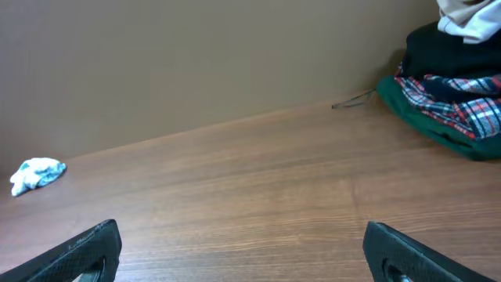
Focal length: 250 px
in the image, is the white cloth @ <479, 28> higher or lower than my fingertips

higher

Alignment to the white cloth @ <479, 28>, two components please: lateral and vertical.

27.3 centimetres to the right and 6.7 centimetres up

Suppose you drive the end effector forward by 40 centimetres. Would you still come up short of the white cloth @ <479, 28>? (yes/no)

no

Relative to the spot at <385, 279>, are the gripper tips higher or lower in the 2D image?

higher

